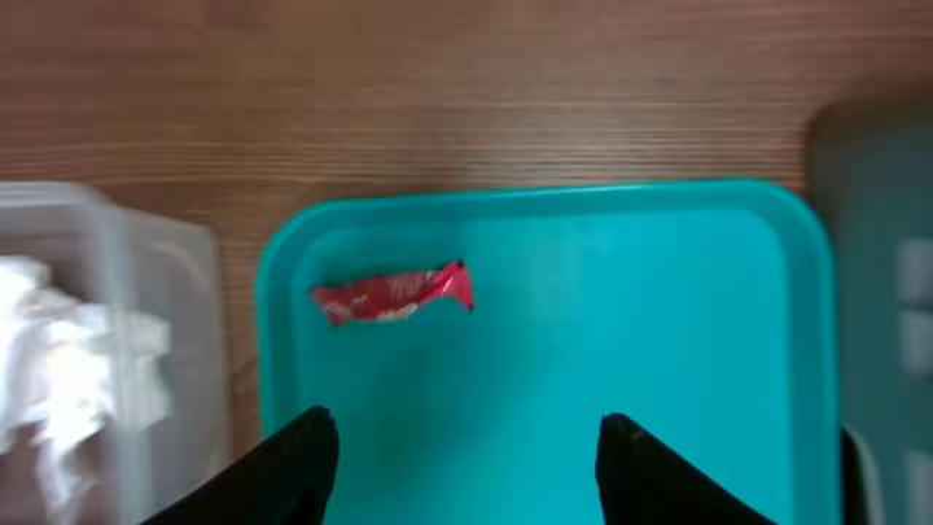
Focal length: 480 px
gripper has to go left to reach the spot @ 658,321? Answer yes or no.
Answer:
no
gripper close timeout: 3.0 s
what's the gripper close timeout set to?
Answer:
3.0 s
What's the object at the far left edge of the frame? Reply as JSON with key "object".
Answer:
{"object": "clear bin with white crumpled material inside"}
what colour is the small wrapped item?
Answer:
red
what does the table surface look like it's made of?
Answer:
It looks like dark brown wood or a wood-grain laminate.
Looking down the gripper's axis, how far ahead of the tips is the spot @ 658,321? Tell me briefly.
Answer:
Around 0.15m forward.
